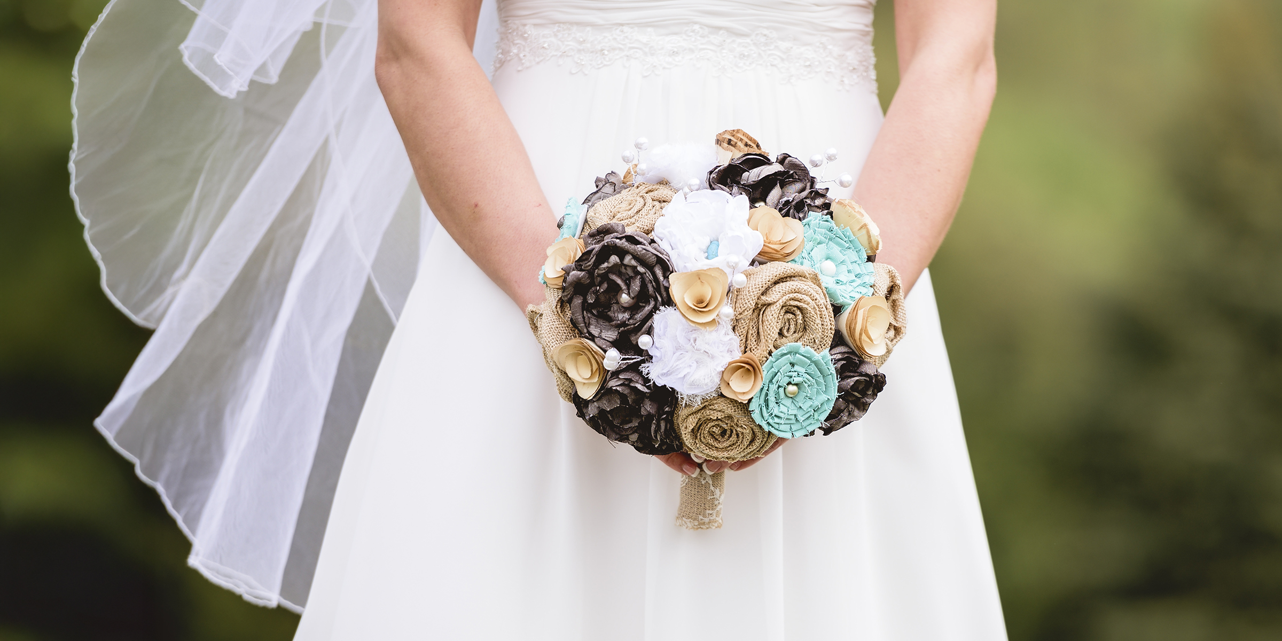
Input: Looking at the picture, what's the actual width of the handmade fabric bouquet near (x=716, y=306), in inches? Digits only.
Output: 10.1
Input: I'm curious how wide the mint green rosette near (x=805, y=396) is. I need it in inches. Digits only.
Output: 2.4
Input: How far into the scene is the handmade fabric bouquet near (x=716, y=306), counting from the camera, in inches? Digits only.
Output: 33.6
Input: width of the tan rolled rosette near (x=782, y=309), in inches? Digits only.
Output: 2.6
